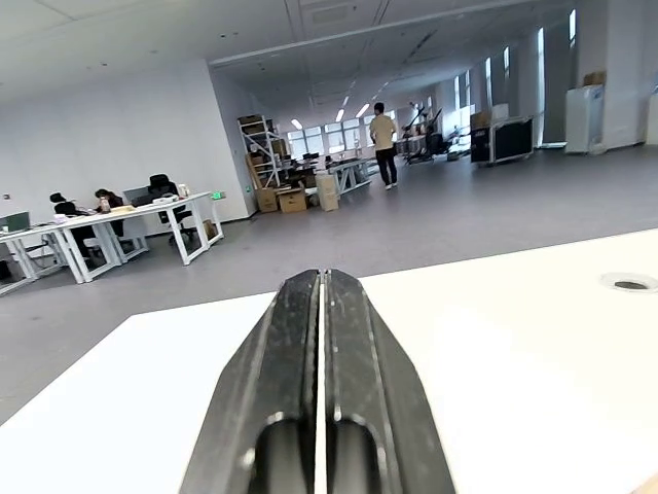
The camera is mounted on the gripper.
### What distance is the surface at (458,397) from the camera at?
9.8 inches

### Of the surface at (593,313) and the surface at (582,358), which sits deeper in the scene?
the surface at (593,313)

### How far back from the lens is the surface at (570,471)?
7.3 inches

